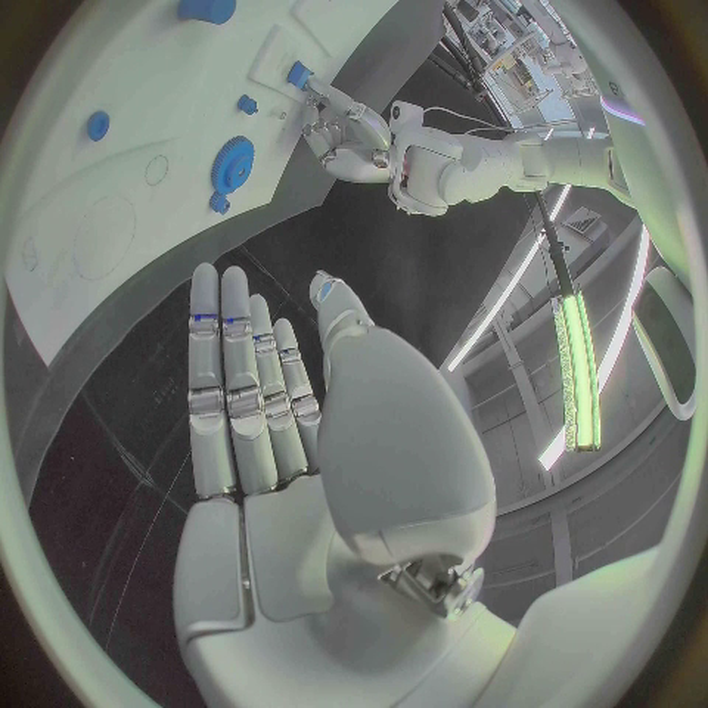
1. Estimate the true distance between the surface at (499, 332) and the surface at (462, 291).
1633 millimetres
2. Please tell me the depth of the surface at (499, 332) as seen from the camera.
2110 millimetres
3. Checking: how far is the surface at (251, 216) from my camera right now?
312 millimetres
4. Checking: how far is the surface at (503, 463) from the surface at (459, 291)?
1840 millimetres
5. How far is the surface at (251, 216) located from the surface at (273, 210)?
87 millimetres
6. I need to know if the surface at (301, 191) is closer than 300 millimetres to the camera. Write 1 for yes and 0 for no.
0
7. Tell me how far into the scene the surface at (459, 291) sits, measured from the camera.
1062 millimetres
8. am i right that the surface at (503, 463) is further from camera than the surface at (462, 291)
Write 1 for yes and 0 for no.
1
